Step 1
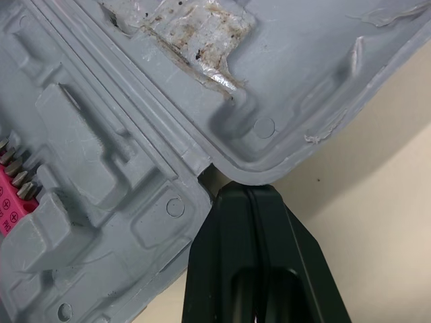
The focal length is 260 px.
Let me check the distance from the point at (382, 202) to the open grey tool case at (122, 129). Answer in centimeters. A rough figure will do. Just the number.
10
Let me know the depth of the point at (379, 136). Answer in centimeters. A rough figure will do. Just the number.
9
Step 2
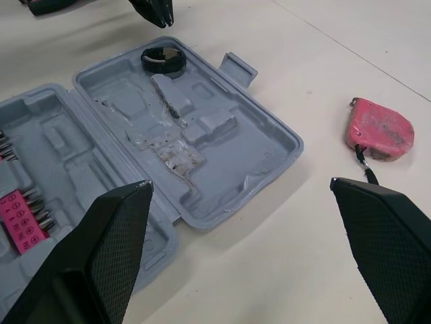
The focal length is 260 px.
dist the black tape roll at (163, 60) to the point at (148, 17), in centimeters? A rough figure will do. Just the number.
4
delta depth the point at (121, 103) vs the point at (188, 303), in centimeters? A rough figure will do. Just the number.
9
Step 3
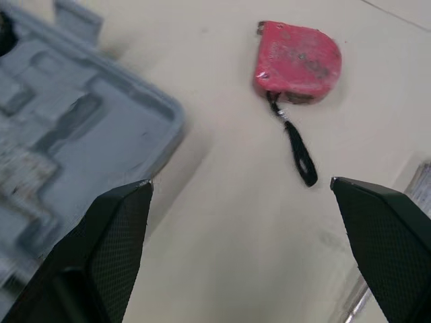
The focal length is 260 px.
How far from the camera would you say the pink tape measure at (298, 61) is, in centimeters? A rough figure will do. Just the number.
18
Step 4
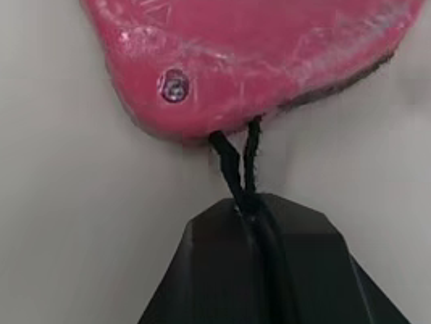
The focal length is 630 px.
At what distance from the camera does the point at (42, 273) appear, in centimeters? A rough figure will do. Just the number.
10
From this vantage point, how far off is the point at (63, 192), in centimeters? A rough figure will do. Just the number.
10
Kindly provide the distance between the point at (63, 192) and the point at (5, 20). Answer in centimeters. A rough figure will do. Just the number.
3
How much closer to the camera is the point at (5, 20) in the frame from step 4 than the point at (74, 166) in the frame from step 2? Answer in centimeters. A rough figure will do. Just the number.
10
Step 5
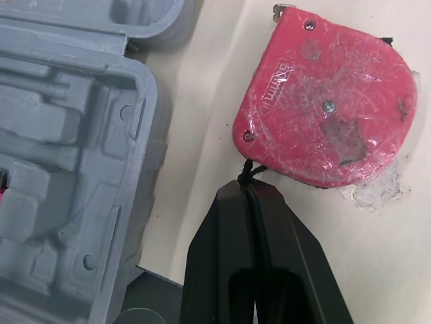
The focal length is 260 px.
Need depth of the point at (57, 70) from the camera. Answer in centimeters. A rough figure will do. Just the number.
11
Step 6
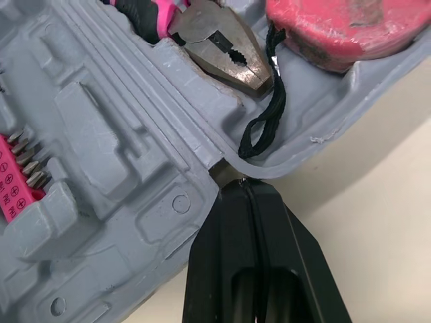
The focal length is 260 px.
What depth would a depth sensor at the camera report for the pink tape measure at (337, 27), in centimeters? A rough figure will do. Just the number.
10
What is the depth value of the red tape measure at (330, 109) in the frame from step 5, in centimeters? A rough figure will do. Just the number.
9
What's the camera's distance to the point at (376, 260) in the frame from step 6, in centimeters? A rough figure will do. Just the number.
9
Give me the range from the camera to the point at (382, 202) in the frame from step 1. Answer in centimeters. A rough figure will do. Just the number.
9
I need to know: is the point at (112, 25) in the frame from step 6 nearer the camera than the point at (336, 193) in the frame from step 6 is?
No
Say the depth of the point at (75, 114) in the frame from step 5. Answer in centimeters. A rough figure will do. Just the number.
11
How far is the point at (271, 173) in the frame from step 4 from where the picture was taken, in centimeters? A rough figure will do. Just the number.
10
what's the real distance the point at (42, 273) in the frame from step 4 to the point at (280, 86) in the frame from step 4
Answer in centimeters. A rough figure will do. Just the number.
5
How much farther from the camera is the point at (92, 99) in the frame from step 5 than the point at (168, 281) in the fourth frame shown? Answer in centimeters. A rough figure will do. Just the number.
3
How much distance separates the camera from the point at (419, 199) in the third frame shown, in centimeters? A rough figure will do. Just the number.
15
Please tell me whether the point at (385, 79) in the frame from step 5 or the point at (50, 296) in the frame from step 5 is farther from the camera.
point at (50, 296) in the frame from step 5
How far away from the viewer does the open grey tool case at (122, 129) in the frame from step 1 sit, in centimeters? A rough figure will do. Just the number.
11
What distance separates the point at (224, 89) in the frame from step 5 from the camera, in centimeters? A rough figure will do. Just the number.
11
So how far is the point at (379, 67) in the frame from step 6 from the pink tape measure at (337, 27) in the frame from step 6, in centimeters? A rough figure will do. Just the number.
2
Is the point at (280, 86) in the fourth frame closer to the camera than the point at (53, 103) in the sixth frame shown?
Yes
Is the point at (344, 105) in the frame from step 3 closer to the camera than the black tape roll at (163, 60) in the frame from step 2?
Yes
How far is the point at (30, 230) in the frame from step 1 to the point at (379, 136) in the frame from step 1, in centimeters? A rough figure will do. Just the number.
14
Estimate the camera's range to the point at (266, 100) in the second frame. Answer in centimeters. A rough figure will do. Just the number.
28
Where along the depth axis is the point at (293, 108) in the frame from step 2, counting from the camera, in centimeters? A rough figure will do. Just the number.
27
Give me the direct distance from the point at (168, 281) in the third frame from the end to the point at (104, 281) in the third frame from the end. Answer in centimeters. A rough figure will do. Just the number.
2
